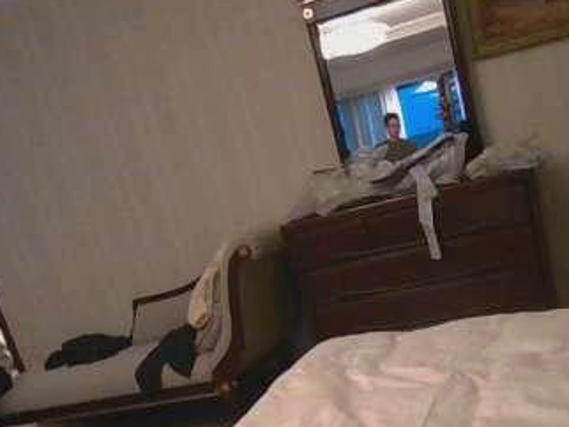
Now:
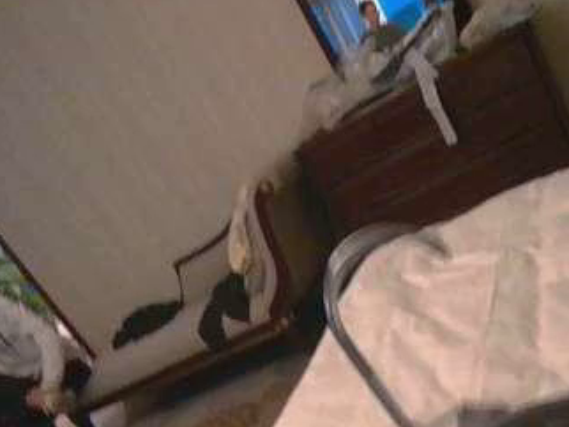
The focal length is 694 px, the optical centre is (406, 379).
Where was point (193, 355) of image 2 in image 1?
[124, 395]
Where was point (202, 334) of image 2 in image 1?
[139, 377]
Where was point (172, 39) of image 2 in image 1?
[196, 93]
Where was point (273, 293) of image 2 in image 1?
[222, 355]
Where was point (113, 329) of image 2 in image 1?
[51, 348]
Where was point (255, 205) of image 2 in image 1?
[228, 266]
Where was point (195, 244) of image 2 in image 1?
[159, 287]
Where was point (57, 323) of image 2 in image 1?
out of view
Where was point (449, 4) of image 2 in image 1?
[464, 136]
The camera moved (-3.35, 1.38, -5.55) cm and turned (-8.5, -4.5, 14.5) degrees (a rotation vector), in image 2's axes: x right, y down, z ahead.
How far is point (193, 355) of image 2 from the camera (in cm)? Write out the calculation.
In image 1: (124, 395)
Lens distortion: small
Without the rotation = (124, 395) rotated by (8.5, 4.5, -14.5) degrees = (185, 355)
Shift in x = 185 - 193 = -8 px, too small to triangulate
Depth by eye ~ 355.2 cm
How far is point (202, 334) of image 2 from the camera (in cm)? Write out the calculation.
In image 1: (139, 377)
Lens distortion: small
Without the rotation = (139, 377) rotated by (8.5, 4.5, -14.5) degrees = (193, 335)
Shift in x = 193 - 202 = -9 px, too small to triangulate
Depth by eye ~ 348.8 cm
